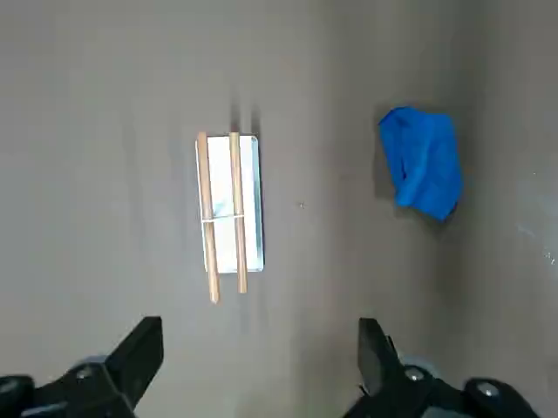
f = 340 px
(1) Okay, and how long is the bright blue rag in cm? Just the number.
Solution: 18.7
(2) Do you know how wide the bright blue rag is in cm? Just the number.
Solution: 11.8
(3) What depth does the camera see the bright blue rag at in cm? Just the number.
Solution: 57.1
